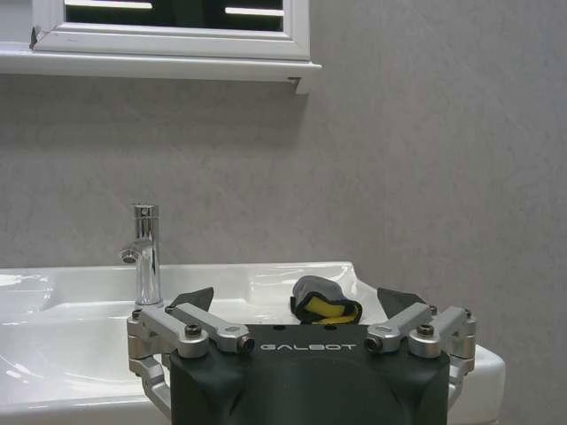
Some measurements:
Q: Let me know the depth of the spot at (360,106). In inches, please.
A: 29.7 inches
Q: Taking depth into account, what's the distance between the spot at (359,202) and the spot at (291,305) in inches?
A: 10.9 inches
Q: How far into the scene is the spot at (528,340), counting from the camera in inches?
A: 31.1 inches
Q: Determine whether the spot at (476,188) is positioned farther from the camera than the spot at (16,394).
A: Yes
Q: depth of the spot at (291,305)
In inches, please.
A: 24.5 inches
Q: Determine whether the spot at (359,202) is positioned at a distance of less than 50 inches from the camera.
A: Yes
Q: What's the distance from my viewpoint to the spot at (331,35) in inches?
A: 29.4 inches
